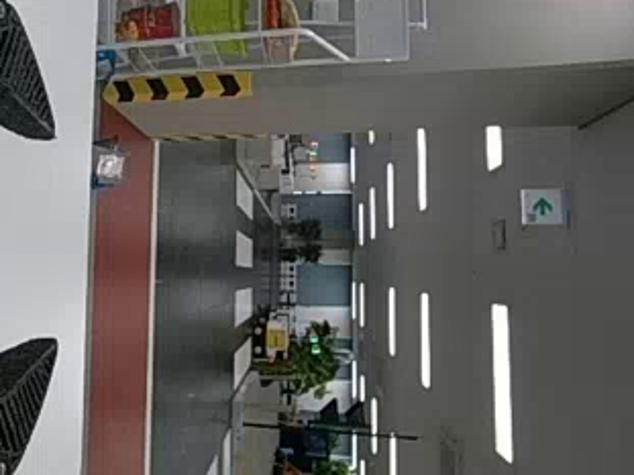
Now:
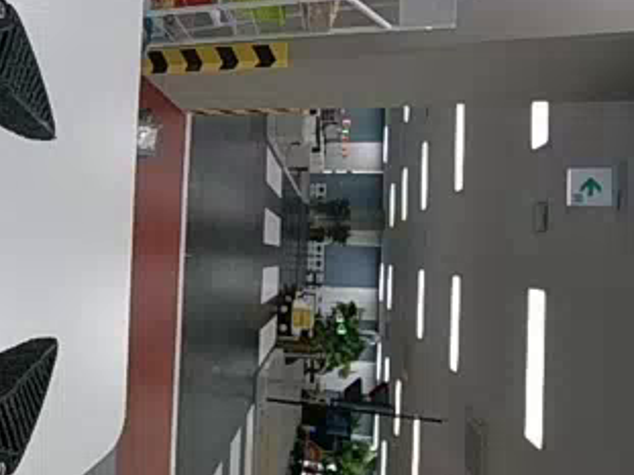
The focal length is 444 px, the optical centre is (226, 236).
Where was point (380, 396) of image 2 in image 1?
[356, 415]
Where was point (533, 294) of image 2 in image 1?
[496, 310]
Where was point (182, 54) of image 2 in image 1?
[148, 83]
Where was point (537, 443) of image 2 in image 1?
[507, 458]
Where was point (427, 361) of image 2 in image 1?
[400, 379]
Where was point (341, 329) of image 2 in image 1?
[315, 349]
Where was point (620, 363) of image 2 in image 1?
[578, 376]
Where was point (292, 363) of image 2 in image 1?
[268, 386]
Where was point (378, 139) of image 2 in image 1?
[345, 160]
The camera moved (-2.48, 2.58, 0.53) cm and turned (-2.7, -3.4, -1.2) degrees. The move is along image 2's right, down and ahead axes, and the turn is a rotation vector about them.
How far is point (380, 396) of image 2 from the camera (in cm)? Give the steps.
Same point in image 1: (356, 415)
Lens distortion: small
Without the rotation = (356, 415) rotated by (2.7, 3.4, 1.2) degrees = (379, 397)
Shift in x = 379 - 380 = -1 px, too small to triangulate
Depth ~ 646.2 cm
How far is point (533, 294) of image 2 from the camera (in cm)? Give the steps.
Same point in image 1: (496, 310)
Lens distortion: small
Without the rotation = (496, 310) rotated by (2.7, 3.4, 1.2) degrees = (530, 297)
Shift in x = 530 - 533 = -3 px, too small to triangulate
Depth ~ 360.9 cm
